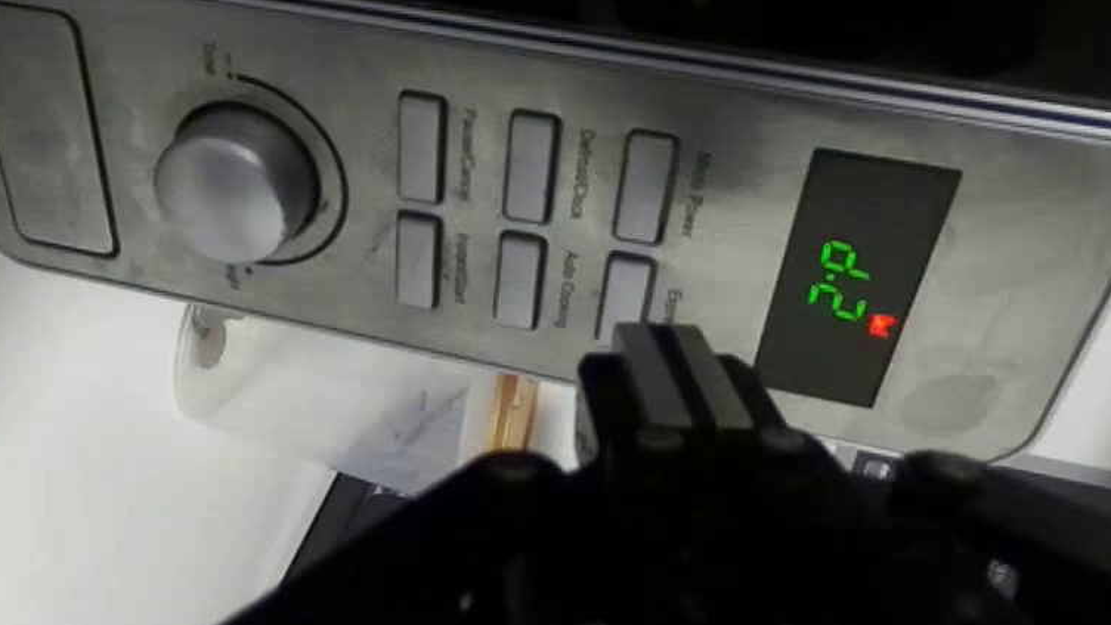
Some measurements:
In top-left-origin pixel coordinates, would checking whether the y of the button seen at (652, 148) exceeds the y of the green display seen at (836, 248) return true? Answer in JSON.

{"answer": "no"}

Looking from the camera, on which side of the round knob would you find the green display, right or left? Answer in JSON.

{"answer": "right"}

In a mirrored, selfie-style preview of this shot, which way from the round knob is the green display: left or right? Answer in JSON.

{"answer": "left"}

